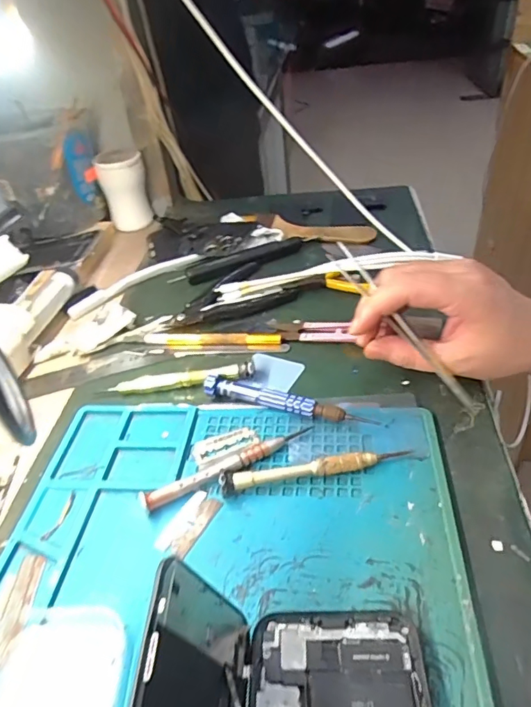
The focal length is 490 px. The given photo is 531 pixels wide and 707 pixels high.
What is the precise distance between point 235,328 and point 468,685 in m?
0.29

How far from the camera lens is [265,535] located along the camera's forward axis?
0.27 metres

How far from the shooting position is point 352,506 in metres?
0.28

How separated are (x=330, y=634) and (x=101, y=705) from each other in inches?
4.13

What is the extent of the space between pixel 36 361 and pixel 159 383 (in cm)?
12.1

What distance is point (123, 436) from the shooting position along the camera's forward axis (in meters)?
0.33

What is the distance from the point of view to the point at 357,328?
1.030ft

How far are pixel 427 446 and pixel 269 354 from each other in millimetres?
141

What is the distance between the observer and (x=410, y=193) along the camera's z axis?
581 mm

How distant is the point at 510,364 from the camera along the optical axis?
0.31m

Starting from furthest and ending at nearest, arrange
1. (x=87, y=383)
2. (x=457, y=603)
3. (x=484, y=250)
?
(x=484, y=250) > (x=87, y=383) > (x=457, y=603)

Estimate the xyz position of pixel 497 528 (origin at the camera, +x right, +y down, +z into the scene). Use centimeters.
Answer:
(12.2, 9.2, 25.8)

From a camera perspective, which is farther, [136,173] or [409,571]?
[136,173]

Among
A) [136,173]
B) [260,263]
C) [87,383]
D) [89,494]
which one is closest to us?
[89,494]

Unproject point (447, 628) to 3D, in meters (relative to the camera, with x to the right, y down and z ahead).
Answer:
(0.083, 0.125, 0.224)

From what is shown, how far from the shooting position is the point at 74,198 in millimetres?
549

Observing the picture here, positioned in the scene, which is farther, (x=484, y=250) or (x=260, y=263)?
(x=484, y=250)

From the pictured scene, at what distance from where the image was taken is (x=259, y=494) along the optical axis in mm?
288

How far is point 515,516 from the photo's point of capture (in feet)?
0.86

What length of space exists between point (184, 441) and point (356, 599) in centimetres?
14.4

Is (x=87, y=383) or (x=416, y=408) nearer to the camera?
(x=416, y=408)

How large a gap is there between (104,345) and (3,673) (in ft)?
0.80

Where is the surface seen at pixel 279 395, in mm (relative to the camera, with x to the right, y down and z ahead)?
(9, 29, 335)
